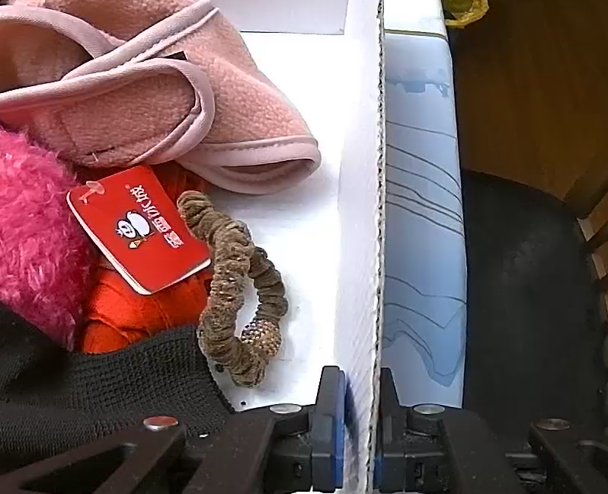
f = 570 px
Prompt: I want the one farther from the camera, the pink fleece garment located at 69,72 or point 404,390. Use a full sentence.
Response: Comparing the pink fleece garment located at 69,72 with point 404,390, the object at greater depth is point 404,390.

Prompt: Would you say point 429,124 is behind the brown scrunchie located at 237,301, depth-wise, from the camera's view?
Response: yep

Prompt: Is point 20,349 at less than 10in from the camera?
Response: yep

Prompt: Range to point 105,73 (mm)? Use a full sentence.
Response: Point 105,73 has a depth from the camera of 172mm.

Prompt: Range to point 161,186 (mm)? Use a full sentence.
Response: Seen from the camera, point 161,186 lies at a depth of 222mm.

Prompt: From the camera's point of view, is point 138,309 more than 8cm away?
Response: yep

